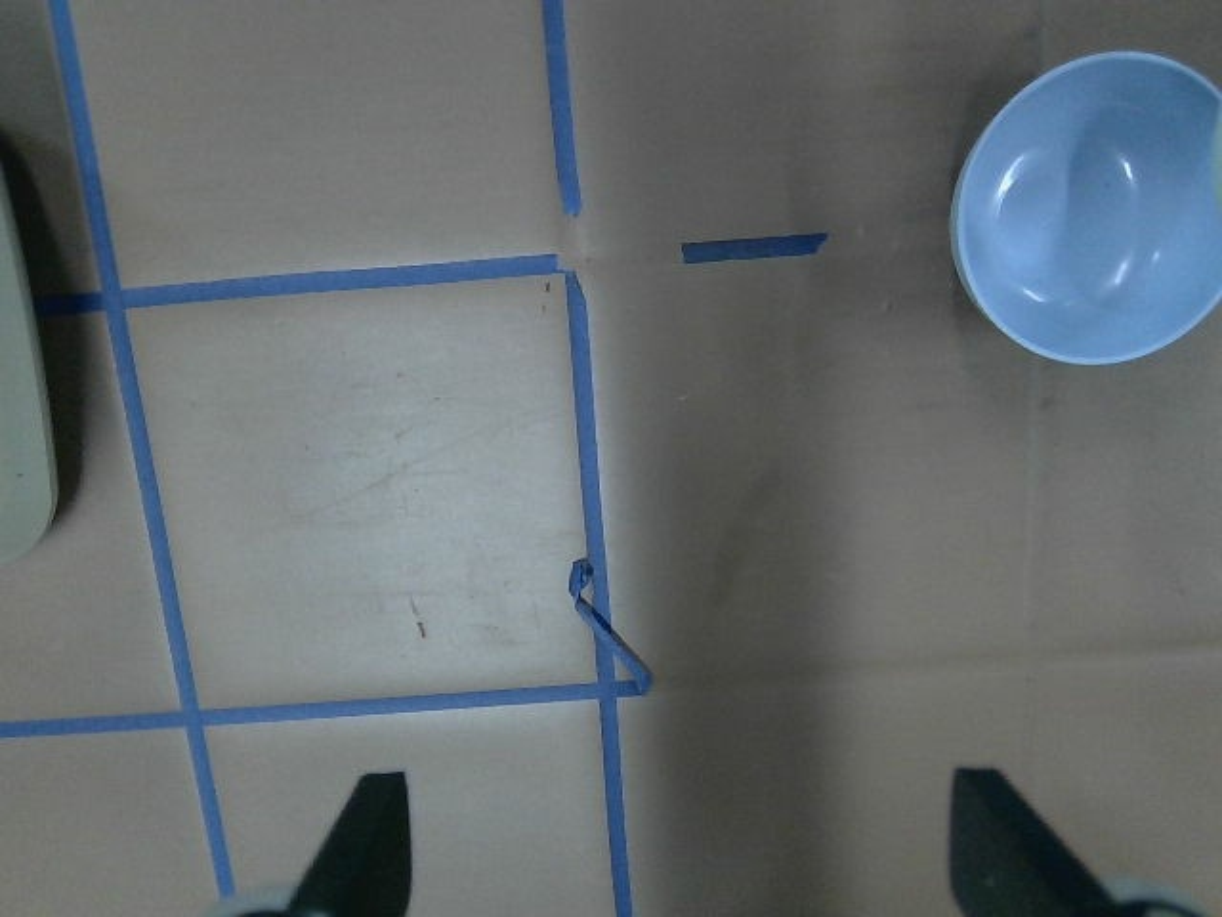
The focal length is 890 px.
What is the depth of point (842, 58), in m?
0.429
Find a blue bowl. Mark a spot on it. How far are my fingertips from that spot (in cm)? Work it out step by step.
Where the fingertips would meet: pixel (684, 780), depth ≈ 16.0 cm
Blue bowl: pixel (1089, 205), depth ≈ 43.7 cm
Forward = object depth - fingertip depth = 43.7 - 16.0 = 27.7 cm
Right of the fingertips ≈ 22.1 cm
Down from the fingertips ≈ -18.4 cm
Total distance = sqrt(forward^2 + right^2 + down^2) = sqrt(27.7^2 + 22.1^2 + (-18.4)^2) = 39.9 cm
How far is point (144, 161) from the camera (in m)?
0.439
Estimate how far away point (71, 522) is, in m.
0.479
